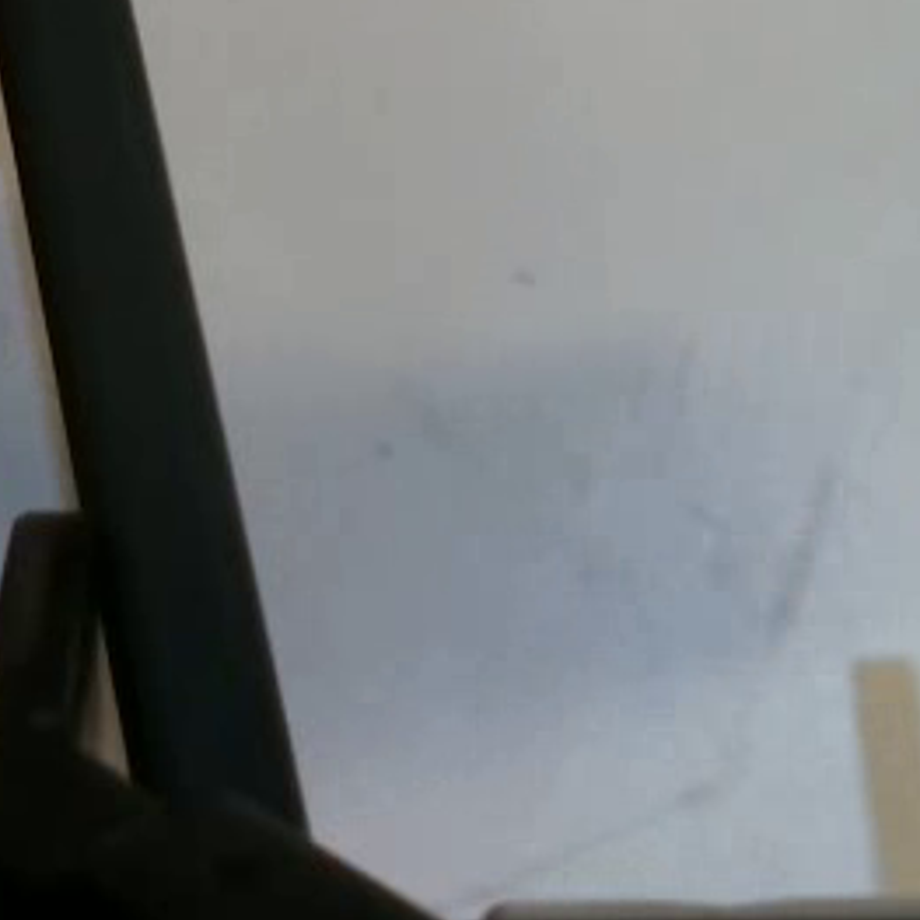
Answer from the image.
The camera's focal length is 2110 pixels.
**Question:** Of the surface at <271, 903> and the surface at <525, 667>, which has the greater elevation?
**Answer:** The surface at <271, 903>.

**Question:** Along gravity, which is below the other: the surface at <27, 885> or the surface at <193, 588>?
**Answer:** The surface at <193, 588>.

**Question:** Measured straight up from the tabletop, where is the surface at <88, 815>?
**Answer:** Approx. 138 mm.

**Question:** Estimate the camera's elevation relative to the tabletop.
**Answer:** Approx. 260 mm.

